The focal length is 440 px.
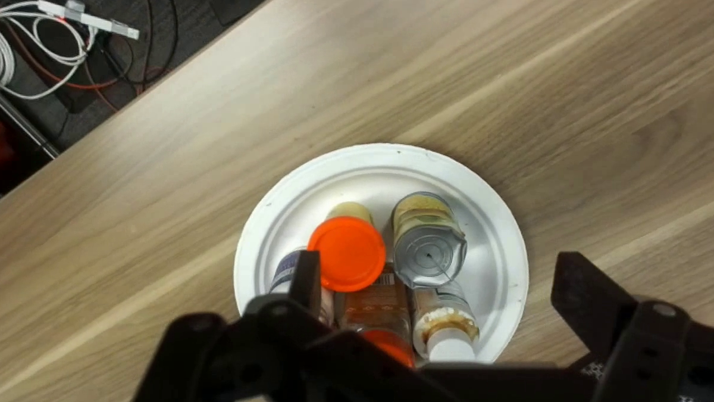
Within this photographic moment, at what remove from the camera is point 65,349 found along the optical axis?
1.234ft

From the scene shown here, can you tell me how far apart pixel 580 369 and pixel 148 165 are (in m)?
0.372

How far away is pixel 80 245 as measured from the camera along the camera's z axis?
0.346 metres

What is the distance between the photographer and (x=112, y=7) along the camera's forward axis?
4.210 ft

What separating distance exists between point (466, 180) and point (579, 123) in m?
0.088

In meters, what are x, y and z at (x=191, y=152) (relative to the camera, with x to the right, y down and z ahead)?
(-0.121, -0.035, 0.319)

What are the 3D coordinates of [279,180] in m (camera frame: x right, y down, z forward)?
(-0.054, -0.014, 0.301)

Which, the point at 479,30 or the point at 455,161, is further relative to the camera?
the point at 455,161

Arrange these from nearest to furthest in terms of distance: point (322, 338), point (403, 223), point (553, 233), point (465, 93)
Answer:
point (322, 338) → point (403, 223) → point (465, 93) → point (553, 233)

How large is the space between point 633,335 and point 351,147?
0.710 ft

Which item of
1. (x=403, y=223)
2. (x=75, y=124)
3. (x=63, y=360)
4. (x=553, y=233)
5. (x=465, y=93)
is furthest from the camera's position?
(x=75, y=124)

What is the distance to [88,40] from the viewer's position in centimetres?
130.2

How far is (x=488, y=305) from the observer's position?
1.098 ft

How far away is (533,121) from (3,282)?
0.434 meters

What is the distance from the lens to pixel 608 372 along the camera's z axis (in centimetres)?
8.5

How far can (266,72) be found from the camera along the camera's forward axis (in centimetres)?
30.0

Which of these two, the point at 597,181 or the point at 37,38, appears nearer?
the point at 597,181

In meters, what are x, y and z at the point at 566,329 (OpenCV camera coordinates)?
(0.169, 0.104, 0.353)

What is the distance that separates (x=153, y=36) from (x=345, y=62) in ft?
4.041

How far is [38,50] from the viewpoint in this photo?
132.3cm

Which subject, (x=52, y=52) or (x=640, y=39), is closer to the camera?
(x=640, y=39)

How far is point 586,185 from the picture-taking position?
1.034 feet

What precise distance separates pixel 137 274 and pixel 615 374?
352 mm
